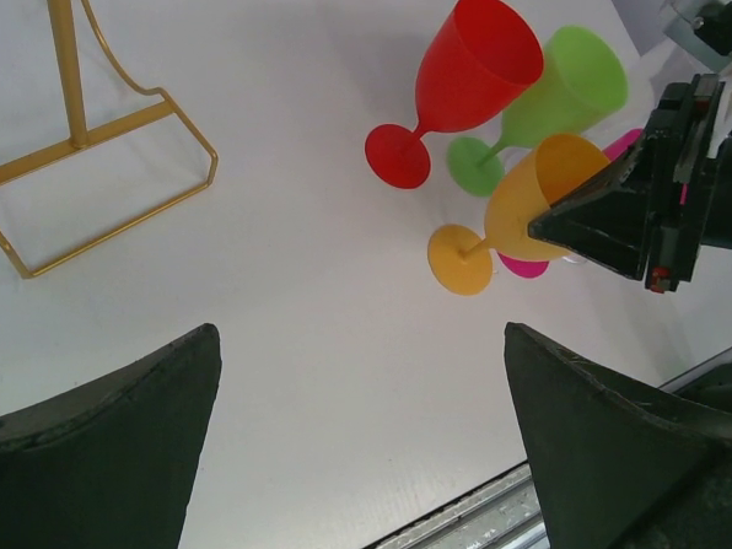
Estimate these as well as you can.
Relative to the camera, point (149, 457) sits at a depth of 10.0 cm.
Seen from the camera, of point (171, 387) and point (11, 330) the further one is point (11, 330).
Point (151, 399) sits 10.1 cm from the camera.
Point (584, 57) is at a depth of 41.6 cm.
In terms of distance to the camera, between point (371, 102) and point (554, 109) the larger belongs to point (371, 102).
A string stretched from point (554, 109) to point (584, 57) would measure 7.0 cm.
